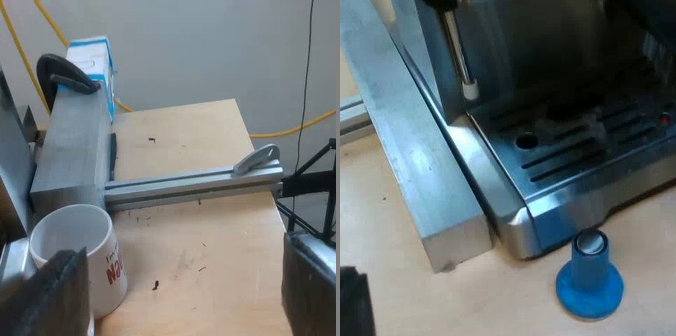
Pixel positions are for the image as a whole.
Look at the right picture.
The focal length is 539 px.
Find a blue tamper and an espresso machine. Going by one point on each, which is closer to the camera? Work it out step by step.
Blue tamper: at (590, 277), depth ≈ 37.4 cm
Espresso machine: at (590, 68), depth ≈ 49.6 cm
Compare the depths: 37.4 < 49.6
Closer to the camera: blue tamper
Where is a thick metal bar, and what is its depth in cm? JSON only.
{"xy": [402, 130], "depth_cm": 47.5}
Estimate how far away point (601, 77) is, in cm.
48.9
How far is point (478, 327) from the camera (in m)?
0.404
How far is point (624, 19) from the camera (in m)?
0.322
